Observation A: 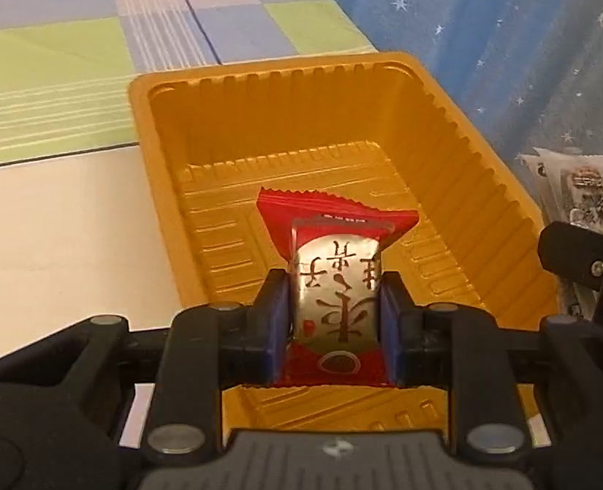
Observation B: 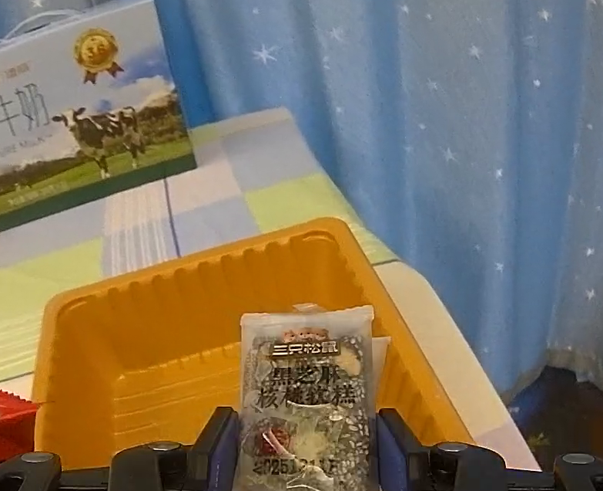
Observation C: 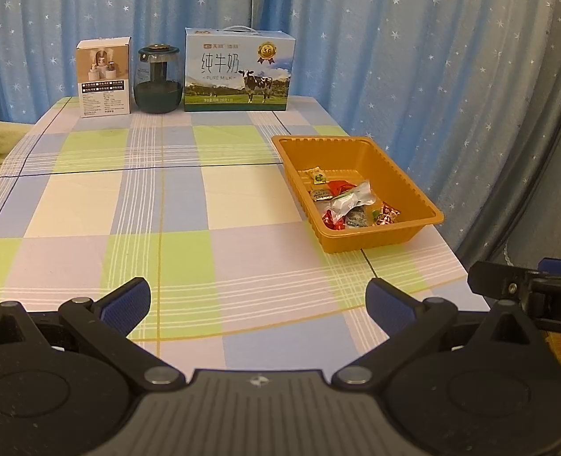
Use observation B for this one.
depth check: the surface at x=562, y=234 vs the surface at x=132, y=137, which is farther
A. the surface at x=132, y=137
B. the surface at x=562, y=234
B. the surface at x=562, y=234

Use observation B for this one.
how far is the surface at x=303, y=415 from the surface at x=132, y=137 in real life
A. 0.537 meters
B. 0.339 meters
A. 0.537 meters

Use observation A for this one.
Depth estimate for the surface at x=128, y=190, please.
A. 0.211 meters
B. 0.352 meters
B. 0.352 meters

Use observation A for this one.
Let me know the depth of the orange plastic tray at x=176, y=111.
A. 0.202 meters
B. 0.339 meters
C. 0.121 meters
B. 0.339 meters

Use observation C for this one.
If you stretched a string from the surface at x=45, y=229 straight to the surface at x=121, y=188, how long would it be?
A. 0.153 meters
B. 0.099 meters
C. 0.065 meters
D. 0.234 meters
A. 0.153 meters

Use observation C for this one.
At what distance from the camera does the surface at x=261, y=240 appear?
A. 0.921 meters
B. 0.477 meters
B. 0.477 meters

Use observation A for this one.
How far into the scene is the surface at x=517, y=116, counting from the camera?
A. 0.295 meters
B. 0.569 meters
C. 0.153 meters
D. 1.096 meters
D. 1.096 meters

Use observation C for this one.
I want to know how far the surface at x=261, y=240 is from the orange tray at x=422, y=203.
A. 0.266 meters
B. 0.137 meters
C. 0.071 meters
A. 0.266 meters

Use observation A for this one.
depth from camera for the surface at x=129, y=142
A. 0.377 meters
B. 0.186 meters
A. 0.377 meters

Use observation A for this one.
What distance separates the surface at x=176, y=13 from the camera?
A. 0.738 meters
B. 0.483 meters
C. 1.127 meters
B. 0.483 meters

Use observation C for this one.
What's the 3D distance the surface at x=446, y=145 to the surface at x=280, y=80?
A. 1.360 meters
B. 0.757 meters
B. 0.757 meters

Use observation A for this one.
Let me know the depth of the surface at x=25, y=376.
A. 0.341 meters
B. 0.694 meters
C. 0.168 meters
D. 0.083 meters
D. 0.083 meters

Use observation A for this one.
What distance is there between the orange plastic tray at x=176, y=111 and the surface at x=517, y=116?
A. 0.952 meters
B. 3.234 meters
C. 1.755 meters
A. 0.952 meters

